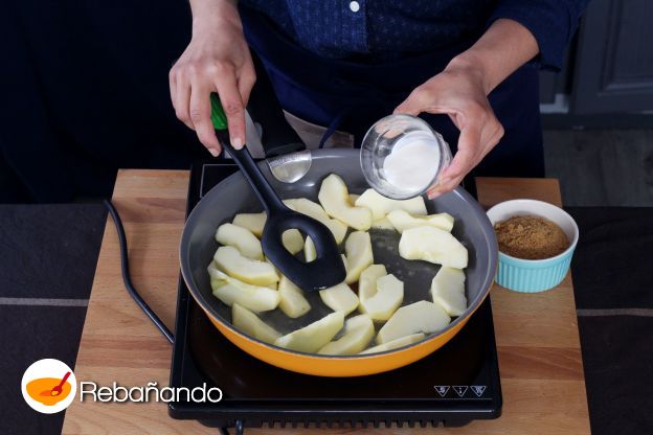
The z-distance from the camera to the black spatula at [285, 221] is 44 in.
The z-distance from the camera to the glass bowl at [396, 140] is 44 in.
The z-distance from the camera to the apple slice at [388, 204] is 46 in.
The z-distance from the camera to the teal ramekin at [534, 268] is 45 in.
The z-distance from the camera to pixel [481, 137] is 44 in.
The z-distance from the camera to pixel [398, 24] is 49 in.
